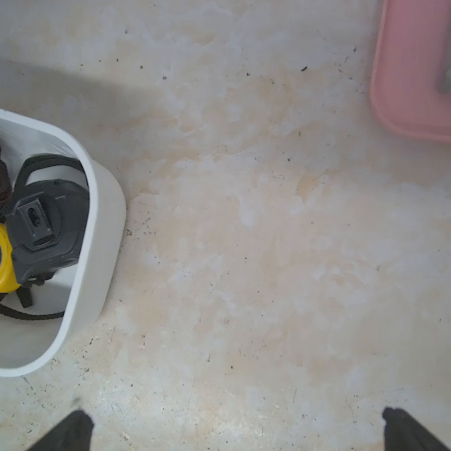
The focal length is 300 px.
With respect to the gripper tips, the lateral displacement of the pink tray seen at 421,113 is 138 mm right.
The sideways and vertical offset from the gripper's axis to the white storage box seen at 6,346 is 177 mm left and 76 mm down.
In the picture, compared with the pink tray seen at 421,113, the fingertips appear lower.
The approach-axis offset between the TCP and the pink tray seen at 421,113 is 187 mm.
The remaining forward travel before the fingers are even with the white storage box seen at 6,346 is 106 mm.
